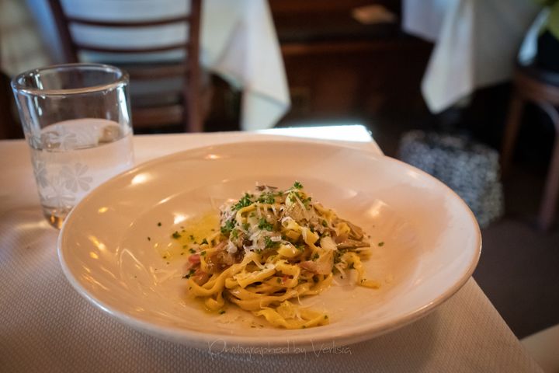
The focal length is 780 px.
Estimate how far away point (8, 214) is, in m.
0.592
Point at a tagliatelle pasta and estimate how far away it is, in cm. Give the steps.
Position in the image: (276, 256)
Endpoints: (185, 270), (367, 241)
Size in pixels = √((367 − 185)² + (270 − 241)²) = 184 px
Physical size ≈ 12.0 cm
Depth = focal length × physical size ÷ size in pixels = 780 × 12.0 ÷ 184 = 50.9 cm
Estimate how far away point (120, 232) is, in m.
0.530
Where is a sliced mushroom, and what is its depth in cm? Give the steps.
Position in the image: (352, 244)
Endpoints: (338, 244), (369, 244)
Size in pixels = 369 − 338 = 31 px
Physical size ≈ 2.1 cm
Depth = focal length × physical size ÷ size in pixels = 780 × 2.1 ÷ 31 = 52.8 cm
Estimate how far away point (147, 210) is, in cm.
56.0
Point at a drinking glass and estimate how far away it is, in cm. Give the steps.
Position in the image: (74, 130)
Endpoints: (60, 227), (78, 64)
Size in pixels = √((78 − 60)² + (227 − 64)²) = 164 px
Physical size ≈ 12.1 cm
Depth = focal length × physical size ÷ size in pixels = 780 × 12.1 ÷ 164 = 57.5 cm
